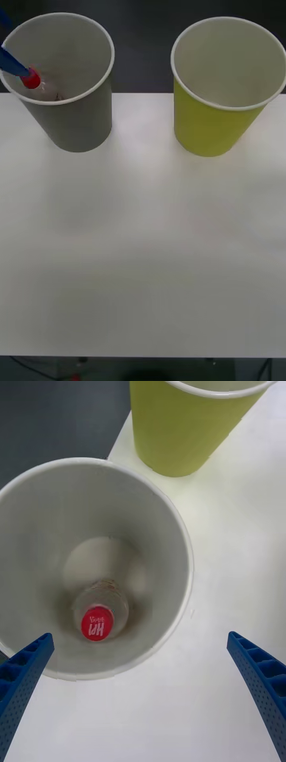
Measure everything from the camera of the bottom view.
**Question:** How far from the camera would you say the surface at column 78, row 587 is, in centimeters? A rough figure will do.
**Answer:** roughly 44 centimeters

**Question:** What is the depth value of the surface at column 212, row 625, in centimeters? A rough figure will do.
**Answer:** roughly 45 centimeters

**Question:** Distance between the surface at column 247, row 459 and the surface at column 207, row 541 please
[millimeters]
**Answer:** roughly 195 millimeters

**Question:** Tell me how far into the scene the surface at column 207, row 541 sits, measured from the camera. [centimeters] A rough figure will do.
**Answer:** roughly 46 centimeters

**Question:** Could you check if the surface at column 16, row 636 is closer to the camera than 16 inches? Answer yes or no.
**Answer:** yes

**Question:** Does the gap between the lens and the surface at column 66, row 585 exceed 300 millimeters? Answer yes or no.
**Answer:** yes

